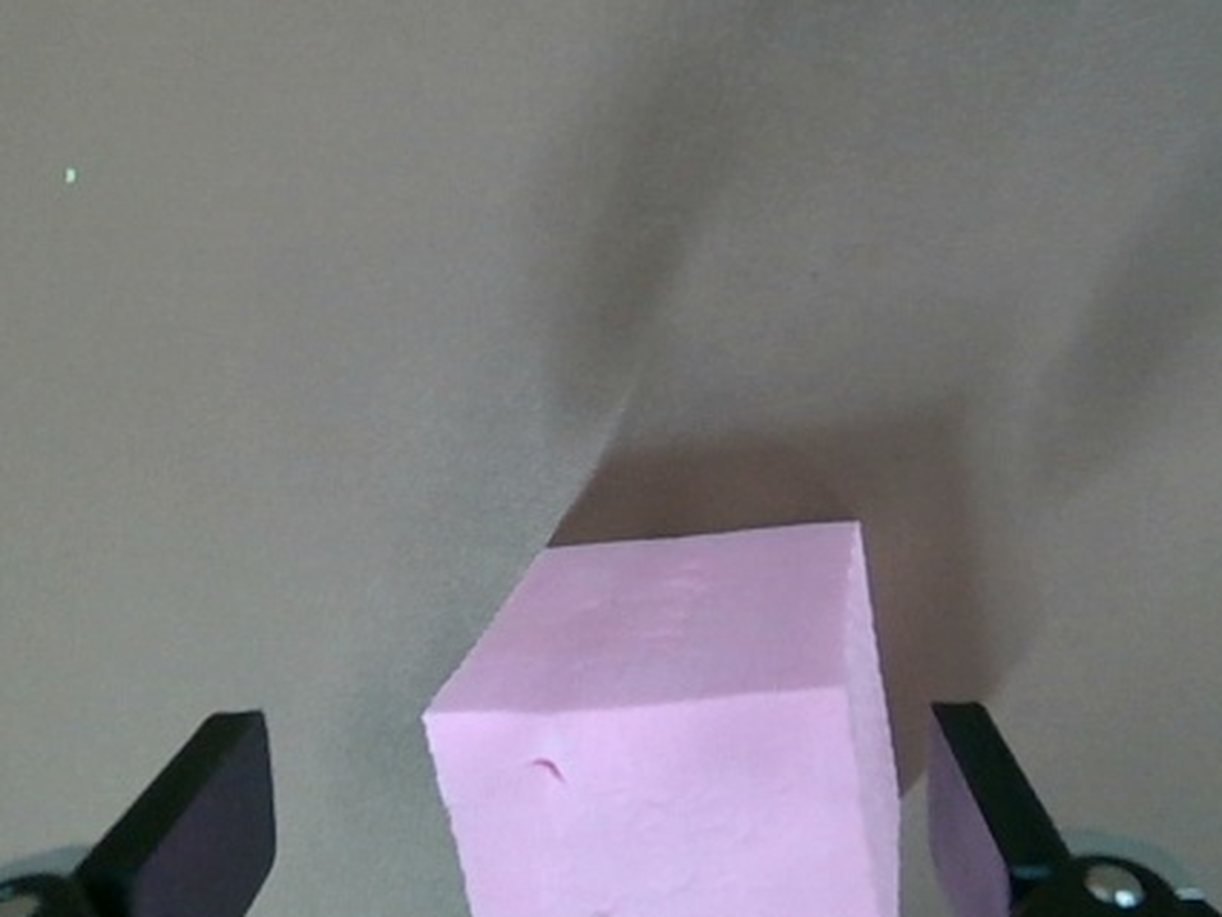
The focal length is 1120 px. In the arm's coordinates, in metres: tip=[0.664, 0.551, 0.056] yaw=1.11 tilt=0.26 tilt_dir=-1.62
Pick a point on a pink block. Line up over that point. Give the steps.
Pink block: pixel (657, 734)
Where the gripper would land: (600, 725)
Gap right in the image: about 0.010 m
Gap up in the image: about 0.003 m
Image right, in the arm's axes = (cos(yaw), sin(yaw)) = (cos(1.11), sin(1.11)) = (0.445, 0.896)
Image up, in the arm's axes = (-sin(yaw), cos(yaw)) = (-0.896, 0.445)
Move = gap right * image right + gap up * image up = 0.010 * (0.445, 0.896) + 0.003 * (-0.896, 0.445) = (0.002, 0.010) m
Goal = tip + move = (0.664, 0.551) + (0.002, 0.010) = (0.666, 0.561) m
Length of the move = sqrt(0.002^2 + 0.010^2) = 0.010 m
Lined up before moving (within 0.02 m)? 0.010 < 0.02, so yes
